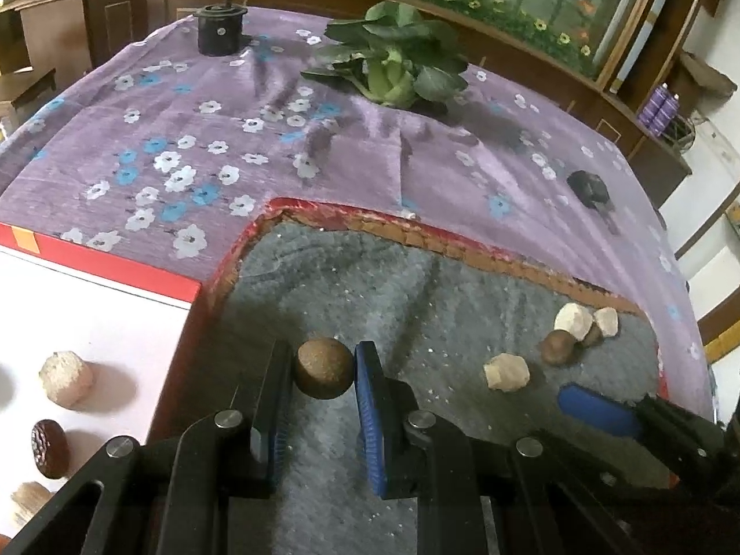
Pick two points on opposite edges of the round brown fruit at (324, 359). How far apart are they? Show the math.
Real size ≈ 2.1 cm
Edge pixels: (324, 337), (324, 399)
Size in pixels = 399 - 337 = 62 px
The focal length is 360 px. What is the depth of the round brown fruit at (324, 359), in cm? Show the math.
Distance = focal length × real size / size in pixels = 360 × 2.1 / 62 = 12.2 cm
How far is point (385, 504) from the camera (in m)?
0.143
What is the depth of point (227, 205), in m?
0.243
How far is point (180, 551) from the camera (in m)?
0.041
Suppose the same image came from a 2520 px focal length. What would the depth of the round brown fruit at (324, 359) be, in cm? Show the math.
Distance = focal length × real size / size in pixels = 2520 × 2.1 / 62 = 85.4 cm
